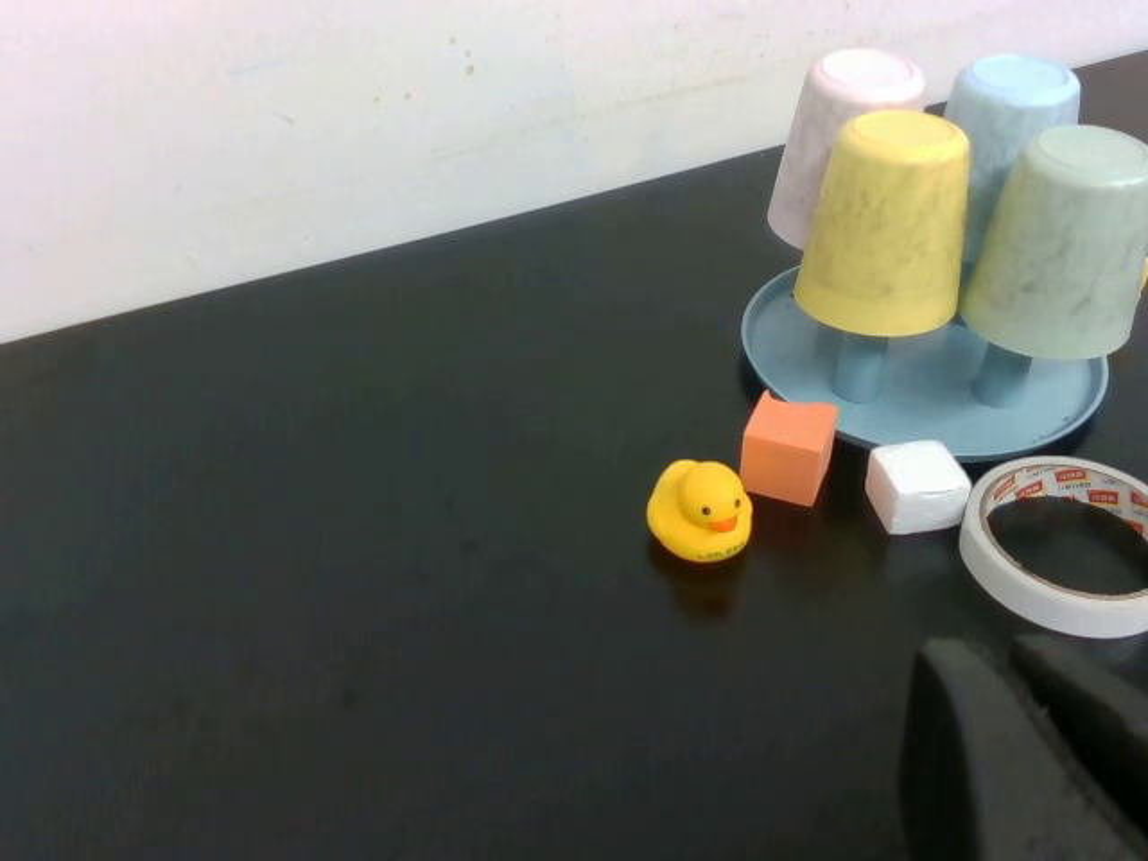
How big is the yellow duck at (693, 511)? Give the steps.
True size ≈ 4.6 cm
Edges: (648, 511), (750, 511)
Apparent size = 750 - 648 = 102 px
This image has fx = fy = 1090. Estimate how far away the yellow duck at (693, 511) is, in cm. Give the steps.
Depth = focal length × true size / apparent size = 1090 × 4.6 / 102 = 49.2 cm
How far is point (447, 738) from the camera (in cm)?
41.7
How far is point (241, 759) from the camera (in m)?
0.41
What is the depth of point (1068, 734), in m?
0.10
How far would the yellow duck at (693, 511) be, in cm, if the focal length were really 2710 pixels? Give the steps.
Depth = focal length × true size / apparent size = 2710 × 4.6 / 102 = 122.2 cm
